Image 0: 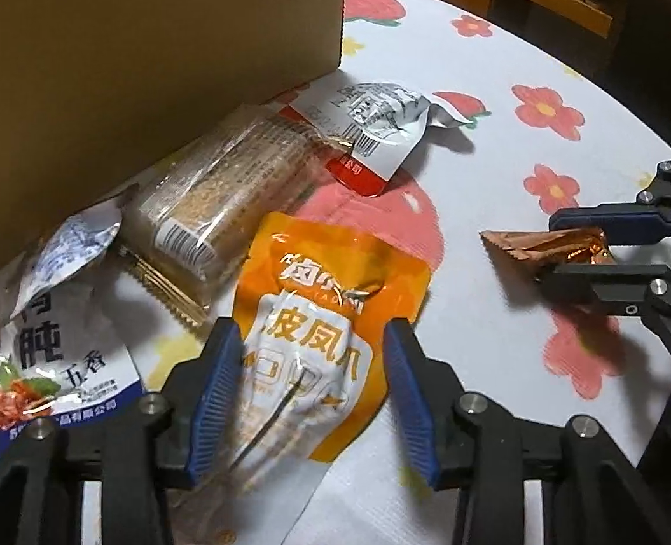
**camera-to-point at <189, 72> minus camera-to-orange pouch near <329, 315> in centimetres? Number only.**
2.9

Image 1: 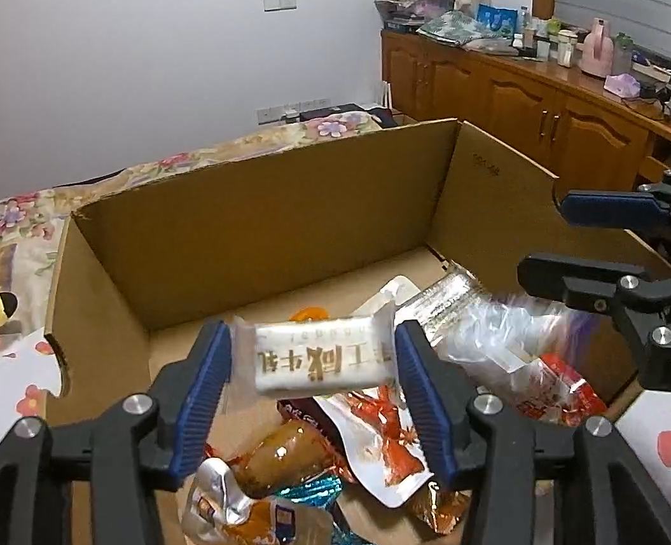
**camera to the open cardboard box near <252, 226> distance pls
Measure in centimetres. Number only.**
27.2

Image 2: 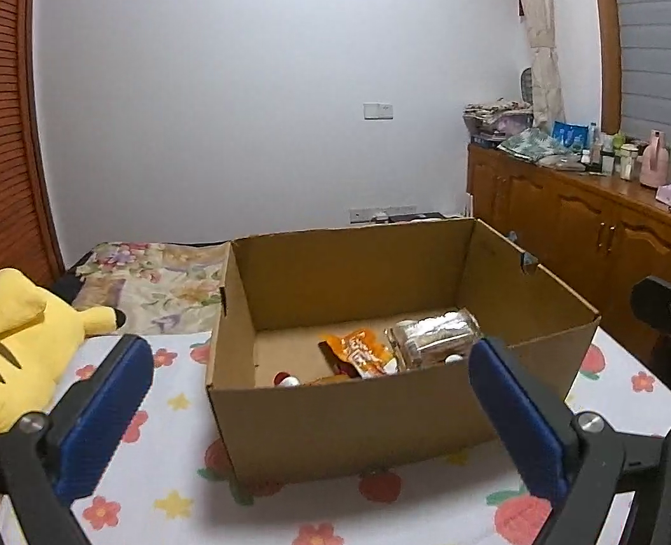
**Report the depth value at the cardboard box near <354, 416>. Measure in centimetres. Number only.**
25.0

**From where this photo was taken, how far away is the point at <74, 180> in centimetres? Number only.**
180.3

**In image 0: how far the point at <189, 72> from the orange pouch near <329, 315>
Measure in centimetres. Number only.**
12.6

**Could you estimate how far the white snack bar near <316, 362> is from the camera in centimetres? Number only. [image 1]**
11.1

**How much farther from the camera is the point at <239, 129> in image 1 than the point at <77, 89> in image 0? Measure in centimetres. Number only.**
178.8

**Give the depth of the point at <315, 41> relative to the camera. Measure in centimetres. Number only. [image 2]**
178.3

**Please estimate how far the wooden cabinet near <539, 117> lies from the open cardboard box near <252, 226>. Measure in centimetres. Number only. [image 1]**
136.6

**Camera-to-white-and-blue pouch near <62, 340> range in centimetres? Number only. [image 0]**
12.4

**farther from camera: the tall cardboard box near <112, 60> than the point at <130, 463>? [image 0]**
yep

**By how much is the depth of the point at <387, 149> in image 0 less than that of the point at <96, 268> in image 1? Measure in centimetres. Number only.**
4.8

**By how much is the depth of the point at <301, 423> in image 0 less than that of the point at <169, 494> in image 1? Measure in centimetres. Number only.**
7.5

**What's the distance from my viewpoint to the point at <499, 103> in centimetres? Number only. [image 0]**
21.8

